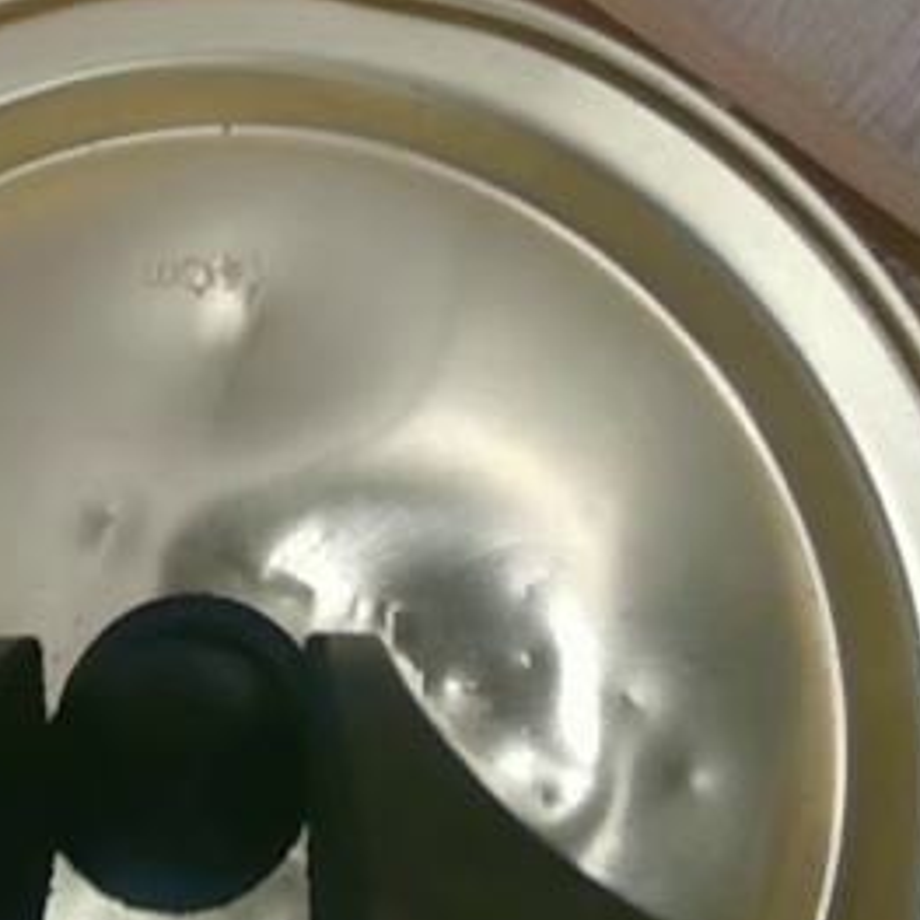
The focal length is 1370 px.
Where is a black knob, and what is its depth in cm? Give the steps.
Location: (180, 743)
Edge pixels: (180, 596), (180, 914)
Size in the image = 914 − 596 = 318 px
Physical size ≈ 2.9 cm
Depth = focal length × physical size ÷ size in the image = 1370 × 2.9 ÷ 318 = 12.5 cm
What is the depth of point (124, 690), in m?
0.123
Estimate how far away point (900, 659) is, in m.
0.139
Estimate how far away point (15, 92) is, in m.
0.152
